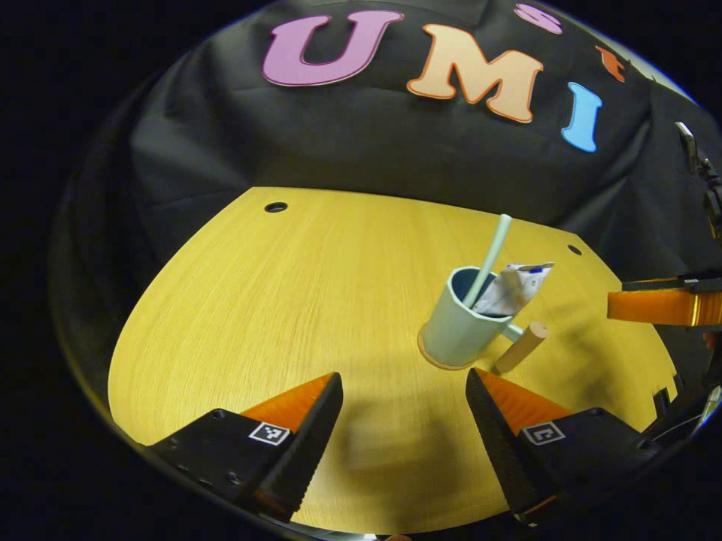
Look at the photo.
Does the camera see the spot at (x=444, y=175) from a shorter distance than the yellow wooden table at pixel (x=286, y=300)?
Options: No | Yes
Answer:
No
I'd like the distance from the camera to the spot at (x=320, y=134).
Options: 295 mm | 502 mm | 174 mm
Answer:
502 mm
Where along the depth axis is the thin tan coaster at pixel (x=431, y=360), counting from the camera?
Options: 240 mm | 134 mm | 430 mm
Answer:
240 mm
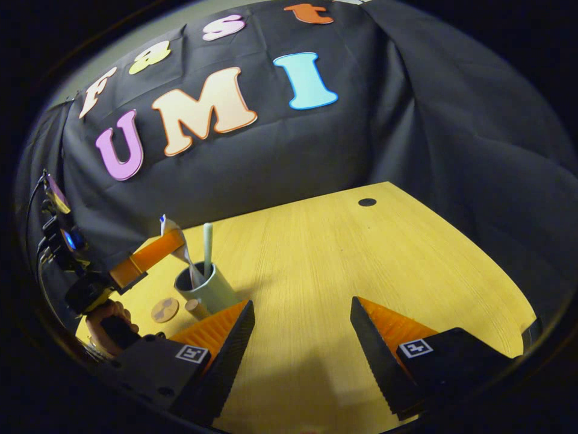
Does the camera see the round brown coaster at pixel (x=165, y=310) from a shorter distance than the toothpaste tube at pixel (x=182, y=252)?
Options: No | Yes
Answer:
No
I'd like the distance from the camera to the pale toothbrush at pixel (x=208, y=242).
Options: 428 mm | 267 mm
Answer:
267 mm
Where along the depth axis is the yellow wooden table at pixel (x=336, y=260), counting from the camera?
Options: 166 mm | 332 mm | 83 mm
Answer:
332 mm
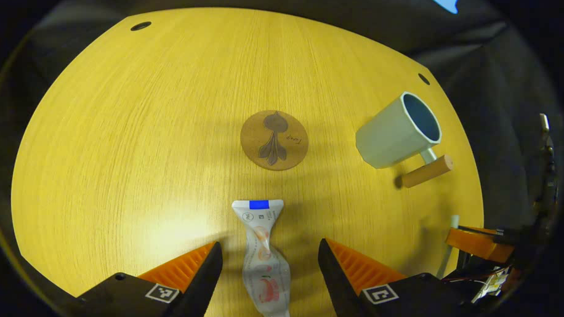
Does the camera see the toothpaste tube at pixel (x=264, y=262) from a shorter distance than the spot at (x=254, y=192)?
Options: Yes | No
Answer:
Yes
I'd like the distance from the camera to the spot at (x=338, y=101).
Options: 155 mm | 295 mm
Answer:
295 mm
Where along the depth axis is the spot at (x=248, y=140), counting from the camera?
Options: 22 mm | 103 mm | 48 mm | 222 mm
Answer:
222 mm
